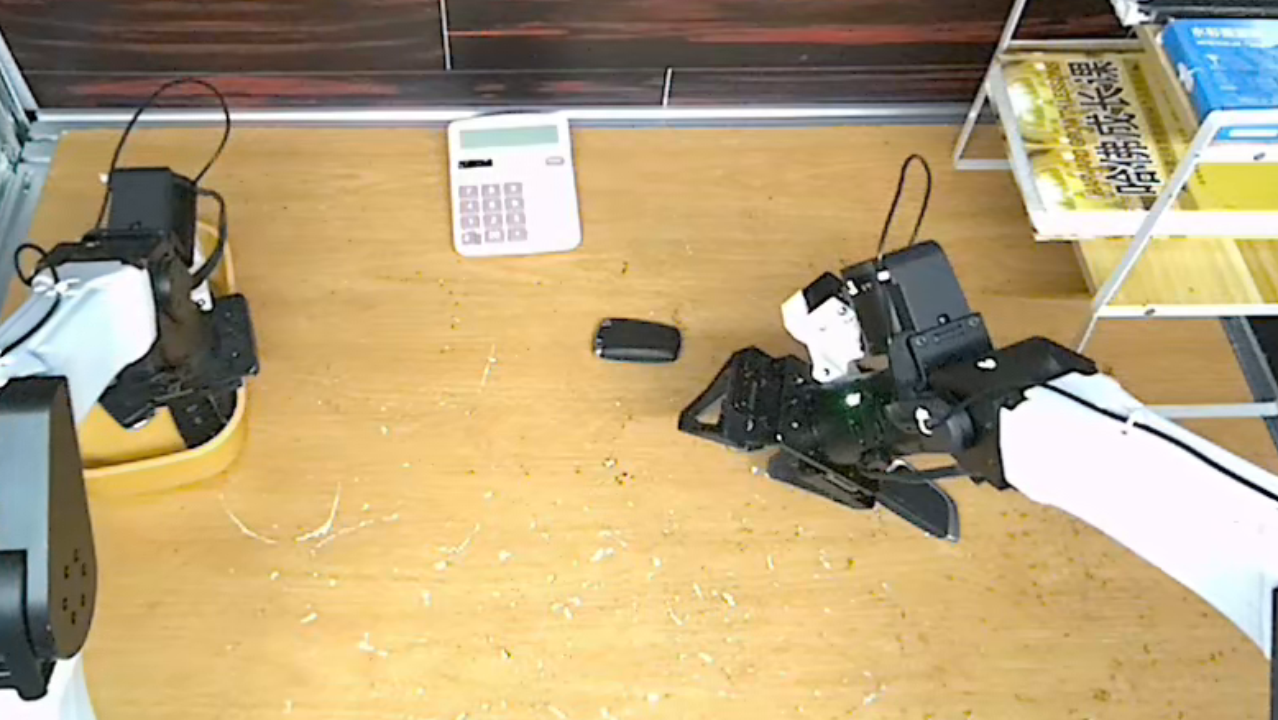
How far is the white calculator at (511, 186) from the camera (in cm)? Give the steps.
Endpoints: (450, 186), (572, 186)
Real span ≈ 11.7 cm
Span in pixels = 572 - 450 = 122 px
Focal length ≈ 1200 px
Distance = focal length * real span / span in pixels = 1200 * 11.7 / 122 = 115.1 cm
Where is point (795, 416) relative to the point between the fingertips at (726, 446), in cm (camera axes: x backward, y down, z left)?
9.6, -3.6, -3.0
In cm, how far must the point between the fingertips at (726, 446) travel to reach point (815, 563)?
13.0
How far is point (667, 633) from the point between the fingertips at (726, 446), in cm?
14.8
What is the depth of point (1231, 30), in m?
0.799
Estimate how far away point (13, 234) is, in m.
1.159
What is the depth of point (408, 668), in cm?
88.9
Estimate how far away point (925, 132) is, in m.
1.215
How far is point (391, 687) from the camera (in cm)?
87.8
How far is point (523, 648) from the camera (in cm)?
89.2
